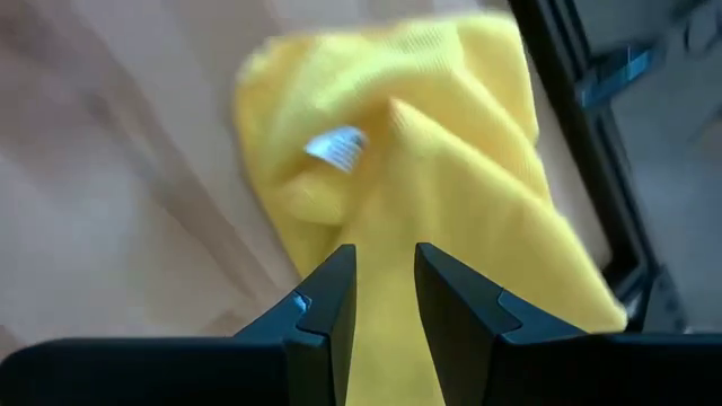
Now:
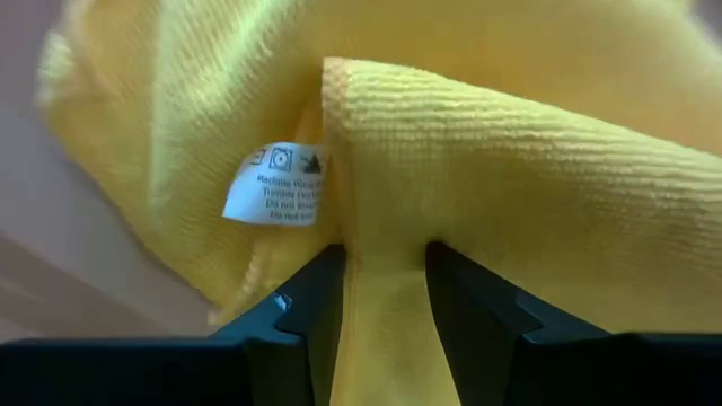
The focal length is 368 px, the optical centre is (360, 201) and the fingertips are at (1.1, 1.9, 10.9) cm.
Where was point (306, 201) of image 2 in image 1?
[348, 157]
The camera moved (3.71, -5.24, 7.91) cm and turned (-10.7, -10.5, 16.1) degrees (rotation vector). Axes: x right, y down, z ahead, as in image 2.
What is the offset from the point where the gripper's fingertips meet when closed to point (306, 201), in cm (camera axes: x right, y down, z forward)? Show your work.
Same point in image 1: (348, 157)
Lens distortion: small
Corrected for the turn = (348, 157) rotated by (10.7, 10.5, -16.1) degrees = (394, 81)
Disparity in y = 81 − 201 = -120 px
Pixels from centre = 81 − 201 = -120 px
Depth = (focal length × move down − pixels from centre × move ahead) / disparity = (368 × (-5.24) − (-120) × 7.91) / (-120) = (-1928.32 − (-949.2)) / (-120) = -979.12 / (-120) = 8.2 cm
Right of the camera = (x − centre x) × depth / focal length = (306 − 360) × 8.2 / 368 = -1.2 cm
Down from the camera = (y − centre y) × depth / focal length = (201 − 201) × 8.2 / 368 = 0.0 cm
Offset = (right, down, depth) − fingertips = (-1.2, 0.0, 8.2) − (1.1, 1.9, 10.9) = (-2.3, -1.9, -2.7) cm
Between the fingers? no
